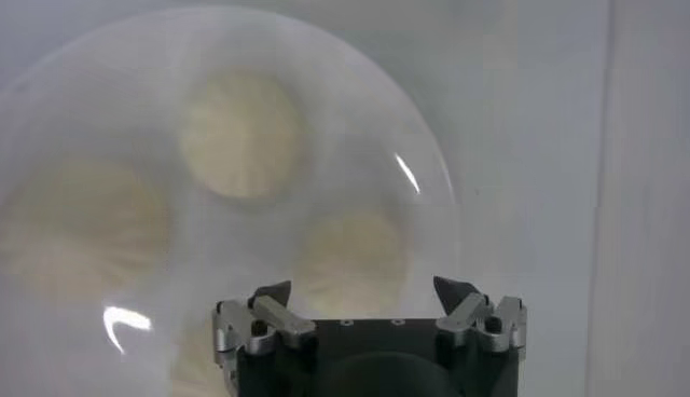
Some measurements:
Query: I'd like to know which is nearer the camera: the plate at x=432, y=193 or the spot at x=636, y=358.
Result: The plate at x=432, y=193
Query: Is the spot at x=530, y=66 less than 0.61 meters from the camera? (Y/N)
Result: Y
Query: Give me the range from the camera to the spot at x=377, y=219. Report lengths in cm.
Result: Approx. 27.0 centimeters
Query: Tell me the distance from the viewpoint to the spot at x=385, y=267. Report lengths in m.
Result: Approx. 0.273 meters
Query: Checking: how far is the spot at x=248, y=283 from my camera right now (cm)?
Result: Approx. 24.1 centimeters
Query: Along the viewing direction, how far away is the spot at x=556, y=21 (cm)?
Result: Approx. 34.0 centimeters
